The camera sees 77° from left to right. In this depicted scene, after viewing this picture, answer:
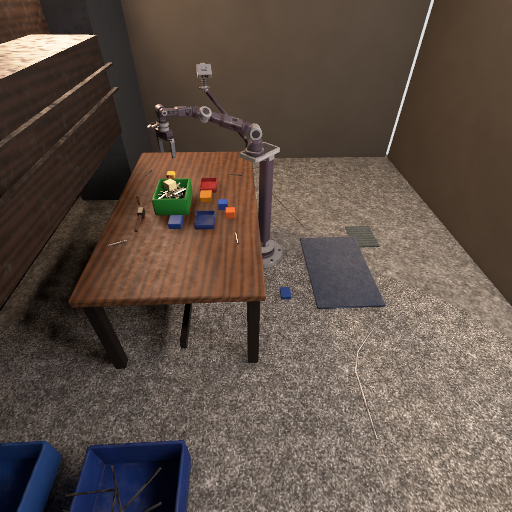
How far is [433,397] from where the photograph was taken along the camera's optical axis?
6.256 ft

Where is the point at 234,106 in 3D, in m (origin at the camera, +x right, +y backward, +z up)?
(-0.261, -3.873, 1.817)

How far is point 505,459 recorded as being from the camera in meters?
1.666

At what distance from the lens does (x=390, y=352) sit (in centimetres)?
213.0

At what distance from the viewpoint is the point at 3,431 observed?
68.45 inches

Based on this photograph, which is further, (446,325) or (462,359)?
(446,325)

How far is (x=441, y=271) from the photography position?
8.922ft

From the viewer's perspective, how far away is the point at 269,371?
2.019 meters

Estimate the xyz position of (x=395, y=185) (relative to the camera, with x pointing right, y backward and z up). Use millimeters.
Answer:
(1673, -3821, 845)

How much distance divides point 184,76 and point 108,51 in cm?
99.1

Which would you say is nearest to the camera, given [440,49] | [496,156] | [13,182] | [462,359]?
[13,182]

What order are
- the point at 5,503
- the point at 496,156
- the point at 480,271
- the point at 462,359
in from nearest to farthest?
1. the point at 5,503
2. the point at 462,359
3. the point at 496,156
4. the point at 480,271

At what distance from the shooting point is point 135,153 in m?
3.463

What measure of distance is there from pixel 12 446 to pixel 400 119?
4.692 meters

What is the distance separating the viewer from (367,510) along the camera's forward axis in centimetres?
150.1

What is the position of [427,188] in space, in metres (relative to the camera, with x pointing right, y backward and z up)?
(1.875, -3.483, 0.738)

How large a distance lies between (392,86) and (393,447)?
3827 millimetres

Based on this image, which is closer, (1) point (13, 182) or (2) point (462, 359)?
(1) point (13, 182)

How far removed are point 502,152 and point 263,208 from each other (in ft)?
6.278

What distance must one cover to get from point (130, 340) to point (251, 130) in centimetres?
160.7

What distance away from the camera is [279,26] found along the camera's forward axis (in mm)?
3368

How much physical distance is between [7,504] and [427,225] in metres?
3.674

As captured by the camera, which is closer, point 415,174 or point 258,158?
point 258,158
